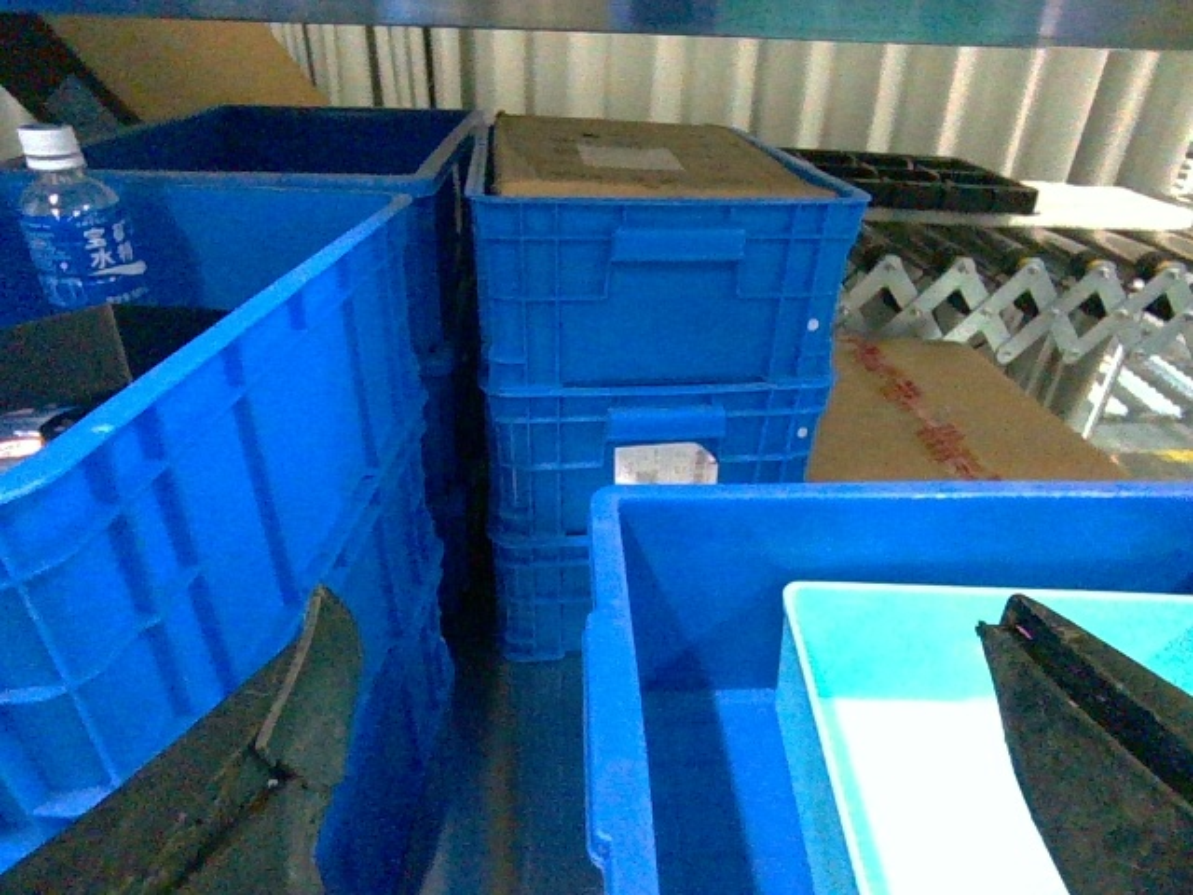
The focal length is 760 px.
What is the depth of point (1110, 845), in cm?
7.9
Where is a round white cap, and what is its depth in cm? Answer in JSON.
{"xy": [51, 144], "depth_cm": 50.4}
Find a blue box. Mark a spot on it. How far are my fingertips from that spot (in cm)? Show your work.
Where the fingertips would meet: at (683, 638), depth ≈ 10.0 cm
Blue box: at (603, 289), depth ≈ 59.9 cm
Forward = object depth - fingertip depth = 59.9 - 10.0 = 49.9 cm
Right of the fingertips ≈ -2.0 cm
Down from the fingertips ≈ -16.3 cm
Distance = sqrt(forward^2 + right^2 + down^2) = sqrt(49.9^2 + (-2.0)^2 + (-16.3)^2) = 52.5 cm
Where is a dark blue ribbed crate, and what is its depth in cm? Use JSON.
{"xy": [556, 439], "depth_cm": 65.8}
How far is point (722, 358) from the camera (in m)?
0.645
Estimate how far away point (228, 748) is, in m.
0.072
